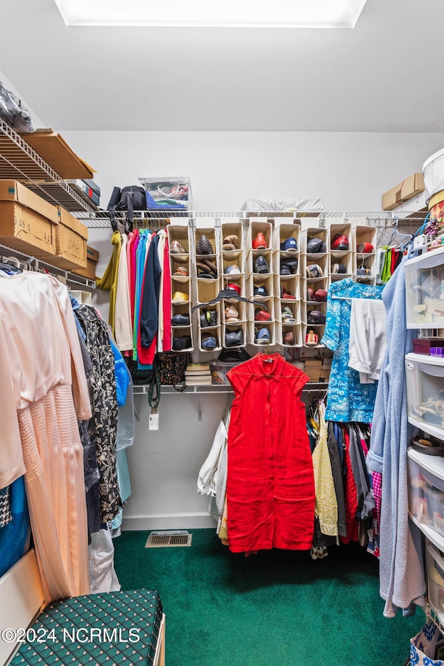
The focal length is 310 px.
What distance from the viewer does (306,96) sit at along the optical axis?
2.11m

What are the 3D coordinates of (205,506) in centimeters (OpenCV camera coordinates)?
(-14, 140, 253)

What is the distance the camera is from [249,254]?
7.22 ft

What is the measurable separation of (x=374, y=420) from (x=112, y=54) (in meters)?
2.37

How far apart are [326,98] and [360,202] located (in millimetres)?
777

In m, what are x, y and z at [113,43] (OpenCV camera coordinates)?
(-0.58, -1.55, 1.68)

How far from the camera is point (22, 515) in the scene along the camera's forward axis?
1.01 m

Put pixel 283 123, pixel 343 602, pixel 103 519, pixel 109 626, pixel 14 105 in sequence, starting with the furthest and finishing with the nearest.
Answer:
pixel 283 123 → pixel 343 602 → pixel 103 519 → pixel 14 105 → pixel 109 626

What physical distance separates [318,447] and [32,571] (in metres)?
1.56

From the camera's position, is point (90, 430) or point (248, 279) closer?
point (90, 430)

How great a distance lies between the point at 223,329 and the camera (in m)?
2.12

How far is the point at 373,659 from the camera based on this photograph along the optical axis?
150 cm

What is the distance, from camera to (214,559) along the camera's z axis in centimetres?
213

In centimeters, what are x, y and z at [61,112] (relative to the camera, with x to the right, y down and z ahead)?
(-115, -157, 225)

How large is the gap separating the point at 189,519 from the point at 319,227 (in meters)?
2.41

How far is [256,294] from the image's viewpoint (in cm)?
218

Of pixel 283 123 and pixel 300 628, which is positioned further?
pixel 283 123

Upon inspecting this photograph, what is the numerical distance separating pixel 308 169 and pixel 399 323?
1746mm

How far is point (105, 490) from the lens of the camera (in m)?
1.52

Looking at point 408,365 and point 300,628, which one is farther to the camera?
point 300,628

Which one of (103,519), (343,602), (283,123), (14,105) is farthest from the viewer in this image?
(283,123)

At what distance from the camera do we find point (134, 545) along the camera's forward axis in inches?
90.5

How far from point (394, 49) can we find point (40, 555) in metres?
2.86
